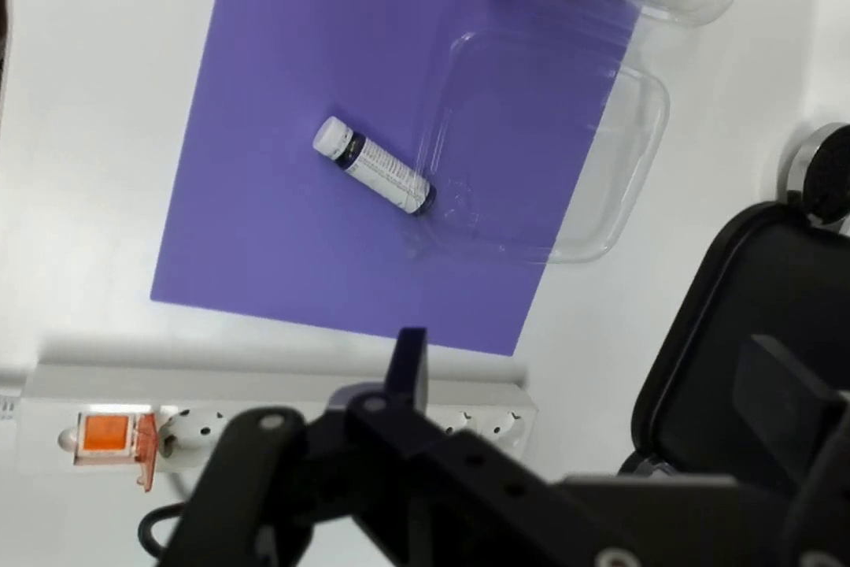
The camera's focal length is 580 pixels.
Q1. The gripper's maximum opening is 55 millimeters. Is the white bottle narrow enough to go between the fingers? Return JSON.
A1. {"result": true}

Q2. Would a 50 millimeters gap between the fingers be wide enough for the white label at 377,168? Return JSON.
A2. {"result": true}

Q3. Along the camera's axes, how far is it from the white bottle at 342,144 to the white label at 377,168 in each of left/right, up/down and forward/back? Use millimetres. Use signs: + is right and up and forward. Return JSON.
A3. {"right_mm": 18, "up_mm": -12, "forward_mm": 10}

